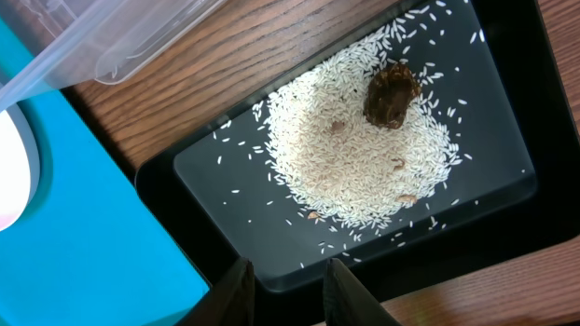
Pixel (84, 185) or pixel (61, 275), which one's closer? Reply in plain English.
Between pixel (61, 275) and pixel (84, 185), the one that comes first in depth is pixel (84, 185).
Let me know the depth of pixel (192, 100). Reply in plain English.
The range from the camera to pixel (192, 100) is 23.5 centimeters.
What distance separates pixel (61, 275) from pixel (40, 49)? Reply in plain English.
The distance from pixel (61, 275) to pixel (40, 49) is 23.8 centimeters.
So how far away from us is pixel (40, 49) in this picture? Reply in plain English.
The distance between the lens and pixel (40, 49) is 22.4 centimeters.
Estimate the distance between the camera and pixel (67, 212). Reply in plain English.
The estimated depth of pixel (67, 212) from the camera is 28.9 centimeters.
What's the distance between pixel (67, 212) and pixel (192, 100)? Reply in plain English.
The distance separating pixel (67, 212) and pixel (192, 100) is roughly 17.9 centimeters.
how about pixel (165, 63), is it farther than 10 centimeters from the camera
Write 1 for yes and 0 for no.
1
Measure the straight-line distance from pixel (515, 280) to pixel (165, 63). Reply in plain English.
The actual distance between pixel (515, 280) and pixel (165, 63) is close to 34.1 centimeters.
